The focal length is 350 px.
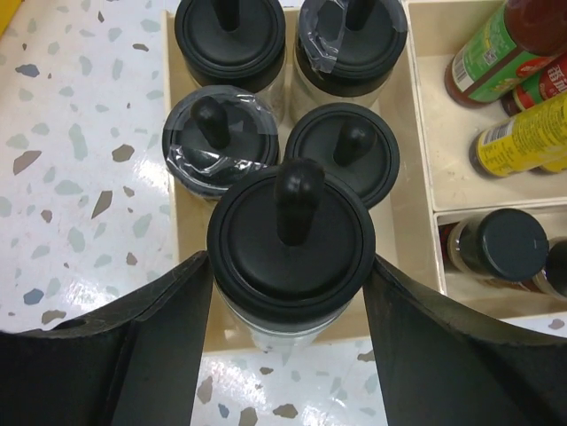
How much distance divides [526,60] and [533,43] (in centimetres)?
1.5

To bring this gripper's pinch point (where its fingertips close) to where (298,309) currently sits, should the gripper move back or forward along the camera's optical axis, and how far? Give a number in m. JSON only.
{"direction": "back", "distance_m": 0.033}

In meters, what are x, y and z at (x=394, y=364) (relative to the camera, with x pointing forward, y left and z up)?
(0.103, -0.031, -0.044)

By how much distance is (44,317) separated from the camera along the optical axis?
276 mm

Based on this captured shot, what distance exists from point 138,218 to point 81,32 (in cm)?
17.4

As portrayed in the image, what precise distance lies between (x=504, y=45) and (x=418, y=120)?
7.8cm

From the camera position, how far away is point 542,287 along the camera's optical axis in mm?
220

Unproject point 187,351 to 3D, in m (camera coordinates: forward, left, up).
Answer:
(0.110, 0.033, -0.042)

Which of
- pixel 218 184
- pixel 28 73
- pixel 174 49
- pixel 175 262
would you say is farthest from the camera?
pixel 28 73

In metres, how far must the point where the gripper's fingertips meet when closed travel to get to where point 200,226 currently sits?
0.136

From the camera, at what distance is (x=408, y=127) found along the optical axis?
0.798 ft

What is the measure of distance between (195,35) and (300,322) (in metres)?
0.160

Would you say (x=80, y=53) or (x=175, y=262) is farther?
(x=80, y=53)

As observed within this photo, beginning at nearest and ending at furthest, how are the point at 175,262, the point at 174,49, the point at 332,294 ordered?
the point at 332,294 → the point at 175,262 → the point at 174,49

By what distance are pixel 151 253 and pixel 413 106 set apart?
0.228 meters

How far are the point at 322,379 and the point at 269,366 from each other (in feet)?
0.143

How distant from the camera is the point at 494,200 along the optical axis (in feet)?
0.983

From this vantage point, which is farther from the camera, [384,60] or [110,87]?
[110,87]

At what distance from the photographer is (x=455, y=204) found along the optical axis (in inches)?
11.71

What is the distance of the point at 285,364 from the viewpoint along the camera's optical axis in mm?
281

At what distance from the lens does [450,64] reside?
29.6 cm

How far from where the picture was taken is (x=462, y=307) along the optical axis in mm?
88

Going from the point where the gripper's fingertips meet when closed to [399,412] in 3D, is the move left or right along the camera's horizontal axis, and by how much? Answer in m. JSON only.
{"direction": "right", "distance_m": 0.033}

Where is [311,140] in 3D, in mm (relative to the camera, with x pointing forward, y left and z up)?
(184, -11, 41)

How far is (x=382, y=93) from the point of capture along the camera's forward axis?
29.1cm

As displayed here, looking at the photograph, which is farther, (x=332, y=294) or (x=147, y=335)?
(x=332, y=294)

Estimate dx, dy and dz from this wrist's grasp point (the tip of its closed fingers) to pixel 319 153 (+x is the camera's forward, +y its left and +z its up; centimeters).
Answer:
(3.3, -1.6, 5.2)
